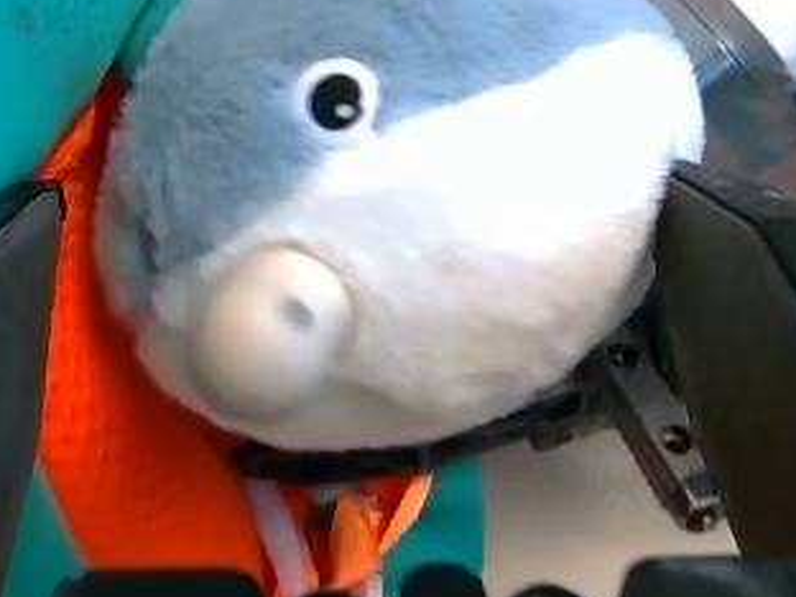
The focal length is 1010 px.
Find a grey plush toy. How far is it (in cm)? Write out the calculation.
Pixel: (406, 126)
Opposite edges: (140, 75), (636, 290)
Size in pixels = √((636 − 140)² + (290 − 75)²) = 541 px
Actual size ≈ 6.6 cm
Depth = focal length × actual size / size in pixels = 1010 × 6.6 / 541 = 12.3 cm
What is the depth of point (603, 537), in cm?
33.5
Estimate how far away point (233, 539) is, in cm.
16.9
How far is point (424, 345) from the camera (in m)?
0.117
